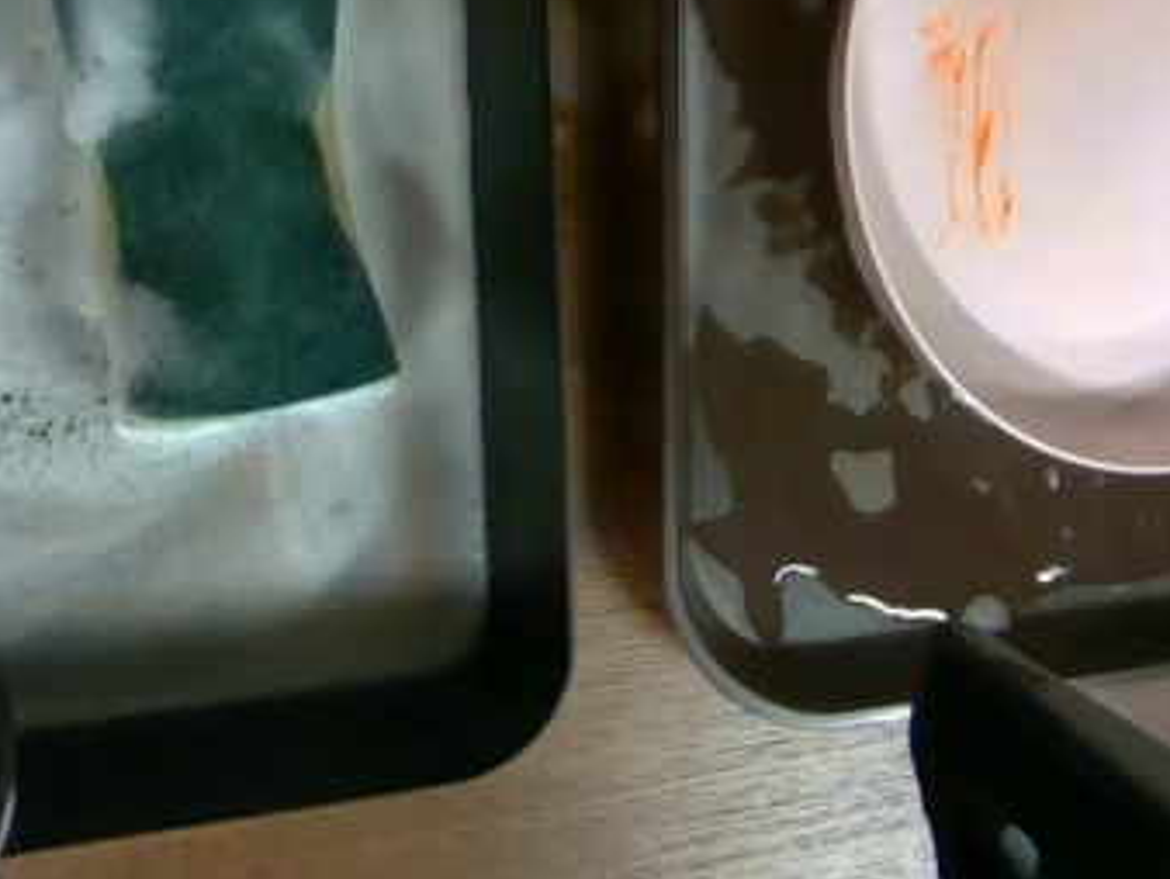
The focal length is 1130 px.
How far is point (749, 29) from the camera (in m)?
0.266
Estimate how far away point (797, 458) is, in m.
0.279
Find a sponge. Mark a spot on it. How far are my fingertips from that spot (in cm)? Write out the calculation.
Where the fingertips would meet: pixel (461, 691), depth ≈ 9.5 cm
Sponge: pixel (240, 309), depth ≈ 21.3 cm
Ahead = object depth − fingertip depth = 21.3 − 9.5 = 11.8 cm
Right of the fingertips ≈ -4.3 cm
Down from the fingertips ≈ -3.1 cm
Total distance = √(ahead² + right² + down²) = √(11.8² + (-4.3)² + (-3.1)²) = 12.9 cm
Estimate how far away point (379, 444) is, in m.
0.250
